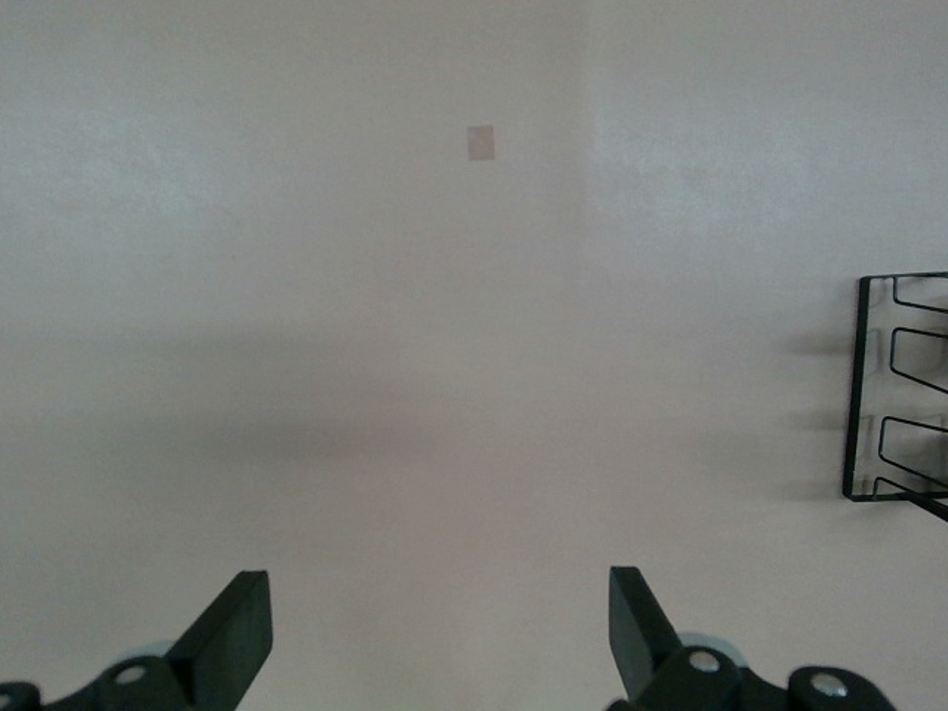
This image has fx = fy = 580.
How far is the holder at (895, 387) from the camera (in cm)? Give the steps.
Real size ~ 22.8 cm
Opposite edges: (894, 274), (894, 499)
Size in pixels = 499 - 274 = 225 px
Depth = focal length * real size / size in pixels = 580 * 22.8 / 225 = 58.8 cm
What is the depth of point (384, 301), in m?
0.544
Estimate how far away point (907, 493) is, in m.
0.573
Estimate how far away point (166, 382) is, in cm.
56.0
